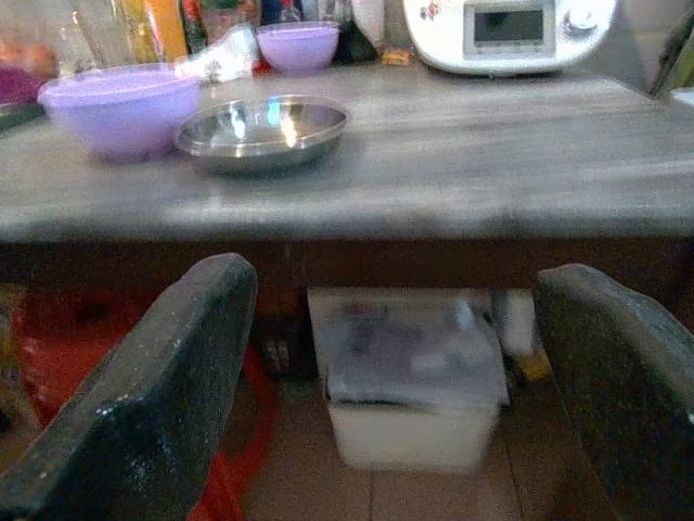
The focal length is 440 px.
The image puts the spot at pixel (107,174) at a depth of 0.41 meters.
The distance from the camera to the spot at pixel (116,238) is 0.34 meters.
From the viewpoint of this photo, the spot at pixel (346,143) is 0.42 meters away.
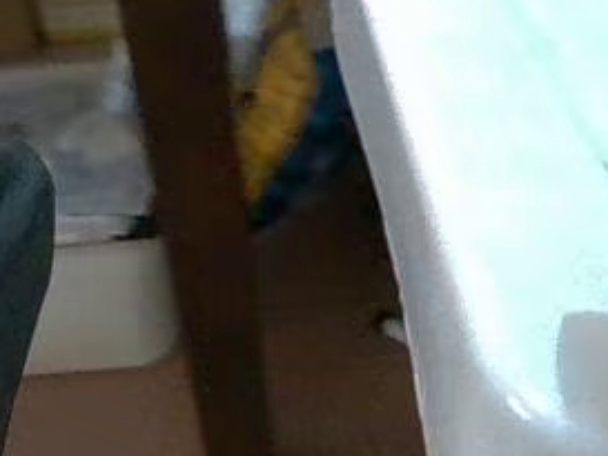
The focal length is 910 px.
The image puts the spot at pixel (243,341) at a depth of 0.77 meters.
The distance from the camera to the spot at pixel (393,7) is 0.20 meters.
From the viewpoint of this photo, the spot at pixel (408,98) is 0.17 meters away.
